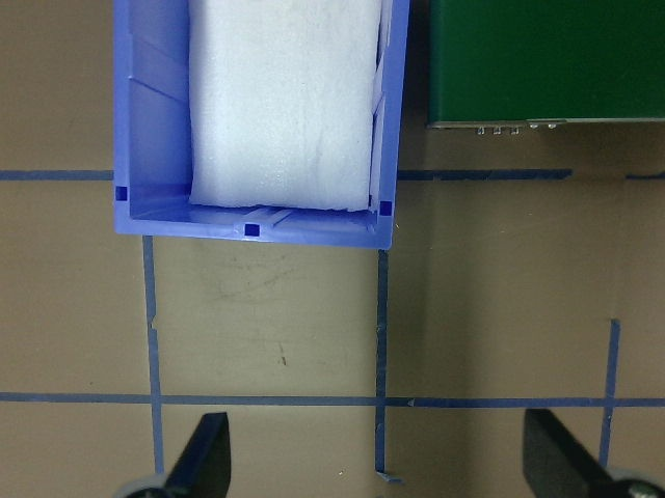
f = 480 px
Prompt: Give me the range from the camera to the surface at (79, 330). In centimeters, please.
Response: Around 50.6 cm

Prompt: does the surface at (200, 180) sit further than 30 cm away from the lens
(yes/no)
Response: Yes

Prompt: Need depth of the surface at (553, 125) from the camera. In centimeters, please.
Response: Around 40.5 cm

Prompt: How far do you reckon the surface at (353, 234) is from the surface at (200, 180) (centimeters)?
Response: Around 17.7 cm

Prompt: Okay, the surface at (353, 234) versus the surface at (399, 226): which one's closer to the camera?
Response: The surface at (353, 234)

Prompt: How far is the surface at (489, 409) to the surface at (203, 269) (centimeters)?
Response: Around 33.5 cm

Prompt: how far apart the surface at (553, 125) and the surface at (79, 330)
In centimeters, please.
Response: Around 50.0 cm

